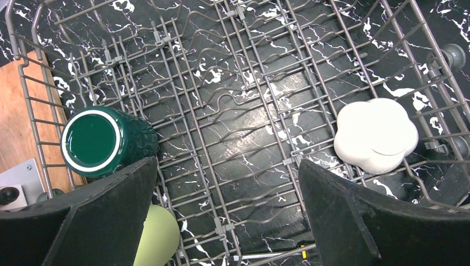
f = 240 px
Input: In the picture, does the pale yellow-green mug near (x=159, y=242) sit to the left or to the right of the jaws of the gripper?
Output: Left
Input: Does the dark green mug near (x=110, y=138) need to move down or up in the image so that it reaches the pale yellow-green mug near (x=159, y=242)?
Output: Down
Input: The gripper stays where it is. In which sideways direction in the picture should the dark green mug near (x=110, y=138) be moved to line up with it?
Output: Right
